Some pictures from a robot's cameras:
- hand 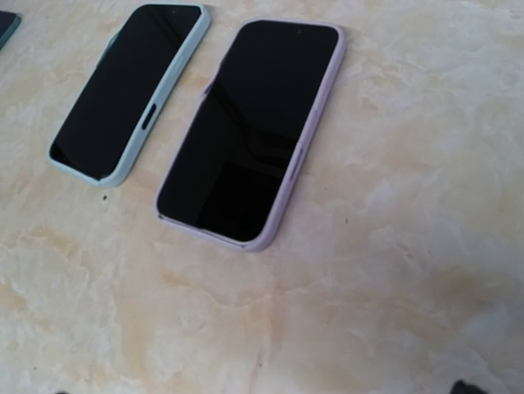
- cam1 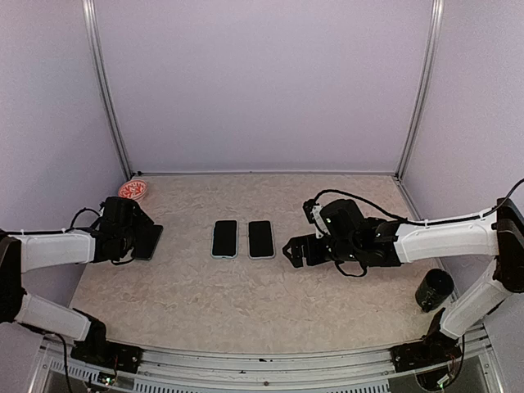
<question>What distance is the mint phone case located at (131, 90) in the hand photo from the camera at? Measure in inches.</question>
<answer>11.0 inches</answer>
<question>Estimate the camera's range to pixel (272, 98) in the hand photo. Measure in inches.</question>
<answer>9.5 inches</answer>
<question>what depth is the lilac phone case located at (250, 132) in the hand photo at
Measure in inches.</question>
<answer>9.3 inches</answer>
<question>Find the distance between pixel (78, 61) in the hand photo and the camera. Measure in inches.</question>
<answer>13.0 inches</answer>
